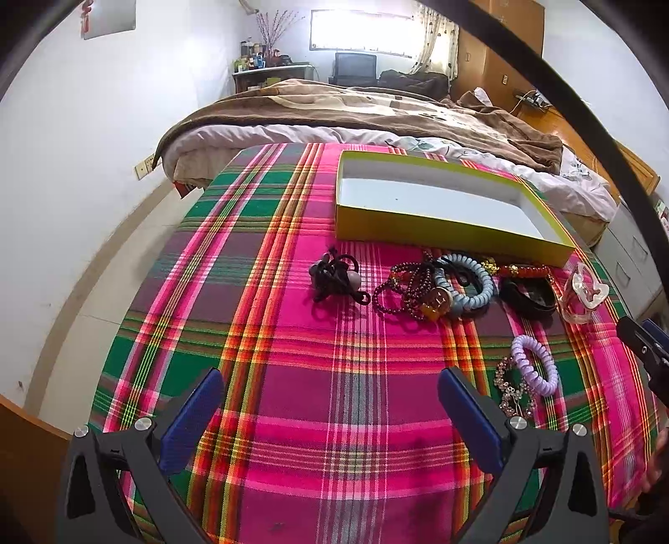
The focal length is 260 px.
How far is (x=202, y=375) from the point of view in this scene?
94 mm

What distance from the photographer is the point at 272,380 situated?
0.457 feet

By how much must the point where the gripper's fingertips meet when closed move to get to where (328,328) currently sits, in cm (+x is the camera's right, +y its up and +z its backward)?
(-0.2, 1.2, -3.4)

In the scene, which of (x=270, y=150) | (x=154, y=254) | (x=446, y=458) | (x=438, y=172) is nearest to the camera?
(x=446, y=458)

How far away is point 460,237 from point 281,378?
0.186 m

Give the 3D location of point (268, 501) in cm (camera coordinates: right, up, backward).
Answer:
(-3.2, -10.4, -9.4)

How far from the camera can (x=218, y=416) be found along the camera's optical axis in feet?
0.401

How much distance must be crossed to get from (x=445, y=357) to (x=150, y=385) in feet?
0.634

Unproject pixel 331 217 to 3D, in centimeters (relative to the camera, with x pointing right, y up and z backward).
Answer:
(0.0, 7.3, -24.4)

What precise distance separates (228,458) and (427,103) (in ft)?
6.805

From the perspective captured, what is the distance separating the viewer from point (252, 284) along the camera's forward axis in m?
0.186

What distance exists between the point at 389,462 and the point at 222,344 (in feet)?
0.401

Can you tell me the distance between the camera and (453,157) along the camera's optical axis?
1.943 ft

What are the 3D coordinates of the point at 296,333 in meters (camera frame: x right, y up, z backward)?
(-0.022, -0.026, -0.160)

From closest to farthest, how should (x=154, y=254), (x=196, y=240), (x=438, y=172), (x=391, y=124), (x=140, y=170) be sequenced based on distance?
(x=196, y=240), (x=438, y=172), (x=391, y=124), (x=154, y=254), (x=140, y=170)

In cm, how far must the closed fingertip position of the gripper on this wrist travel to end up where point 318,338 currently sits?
3.0

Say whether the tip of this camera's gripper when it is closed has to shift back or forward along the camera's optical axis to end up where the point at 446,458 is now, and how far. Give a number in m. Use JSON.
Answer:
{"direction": "back", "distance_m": 0.021}

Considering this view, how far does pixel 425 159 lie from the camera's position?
0.952 feet

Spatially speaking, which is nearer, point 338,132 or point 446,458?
point 446,458

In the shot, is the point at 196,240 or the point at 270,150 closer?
the point at 196,240

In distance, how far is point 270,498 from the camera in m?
0.095

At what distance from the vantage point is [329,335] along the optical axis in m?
0.161

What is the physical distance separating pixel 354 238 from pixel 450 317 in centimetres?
10.4

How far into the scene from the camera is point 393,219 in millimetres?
199

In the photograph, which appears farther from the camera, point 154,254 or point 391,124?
point 154,254

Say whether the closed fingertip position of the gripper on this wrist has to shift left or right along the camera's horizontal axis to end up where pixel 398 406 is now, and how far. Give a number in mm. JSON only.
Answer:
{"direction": "right", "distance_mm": 38}

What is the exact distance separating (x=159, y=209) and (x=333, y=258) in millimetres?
1499
